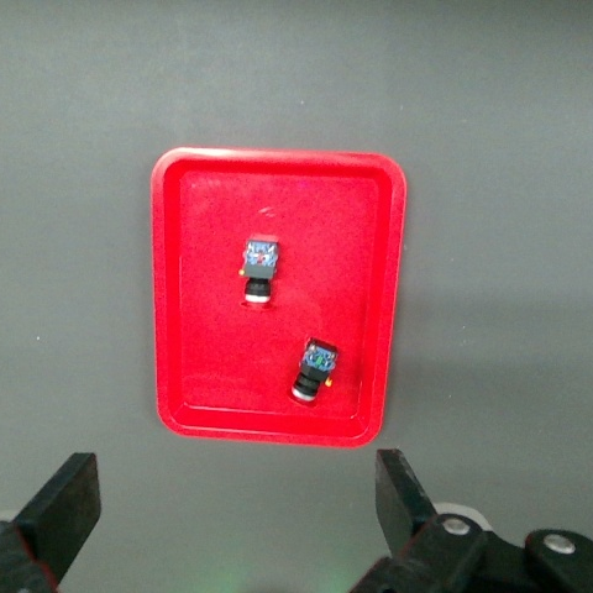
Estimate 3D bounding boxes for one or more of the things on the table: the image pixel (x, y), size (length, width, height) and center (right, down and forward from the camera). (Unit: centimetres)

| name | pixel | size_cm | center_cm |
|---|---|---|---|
| red plastic tray | [226, 367] | [32.8, 26.4, 2.4] | [-2.6, 0.8, 53.9] |

